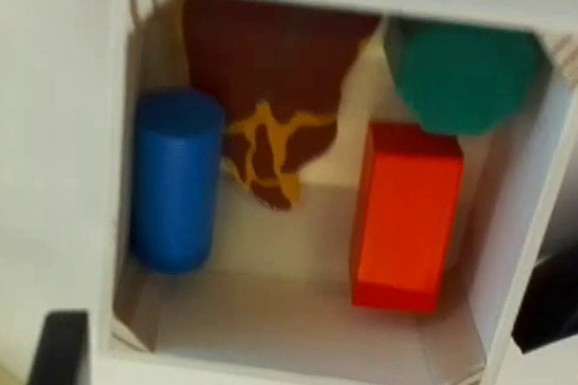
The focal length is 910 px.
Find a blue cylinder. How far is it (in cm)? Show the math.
Position in the image: (175, 182)
Opposite edges: (173, 274), (181, 87)
Size in the image = sqrt((181 - 173)^2 + (274 - 87)^2) = 187 px
Real size: about 6.4 cm
Distance from the camera = focal length * real size / size in the image = 910 * 6.4 / 187 = 31.1 cm
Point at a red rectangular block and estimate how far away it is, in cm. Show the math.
Position in the image: (407, 214)
Opposite edges: (356, 211), (455, 225)
Size in the image = sqrt((455 - 356)^2 + (225 - 211)^2) = 100 px
Real size: about 3.2 cm
Distance from the camera = focal length * real size / size in the image = 910 * 3.2 / 100 = 29.1 cm
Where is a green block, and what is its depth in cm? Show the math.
Position in the image: (466, 76)
Opposite edges: (389, 73), (534, 87)
Size in the image = sqrt((534 - 389)^2 + (87 - 73)^2) = 146 px
Real size: about 4.3 cm
Distance from the camera = focal length * real size / size in the image = 910 * 4.3 / 146 = 26.8 cm
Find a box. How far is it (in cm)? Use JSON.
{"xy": [285, 364], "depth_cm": 30.1}
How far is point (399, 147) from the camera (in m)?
0.295
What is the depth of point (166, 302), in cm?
31.8
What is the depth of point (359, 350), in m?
0.308
